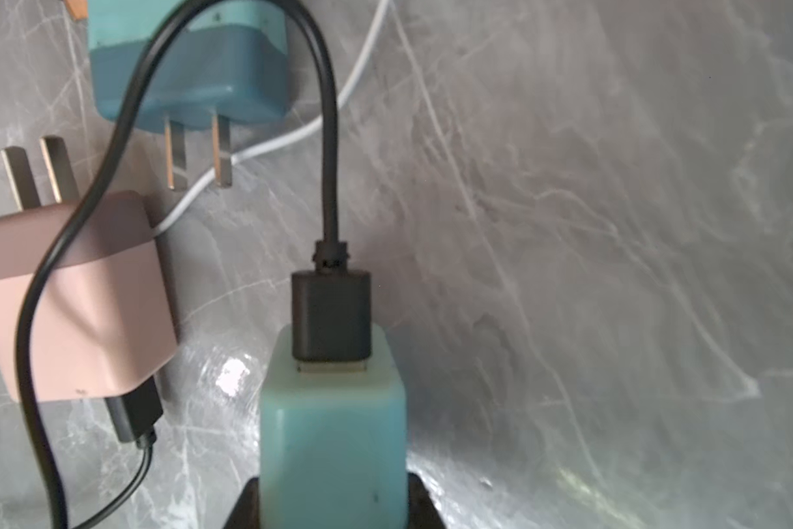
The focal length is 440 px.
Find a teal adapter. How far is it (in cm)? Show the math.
Pixel: (331, 408)
Opposite edges: (259, 485), (407, 482)
Span in the image = √((407 - 259)² + (485 - 482)²) = 148 px
Actual span ≈ 2.6 cm
Distance = focal length × actual span / span in the image = 440 × 2.6 / 148 = 7.7 cm
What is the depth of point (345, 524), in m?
0.075
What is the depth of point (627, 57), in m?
0.095
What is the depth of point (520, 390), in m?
0.106
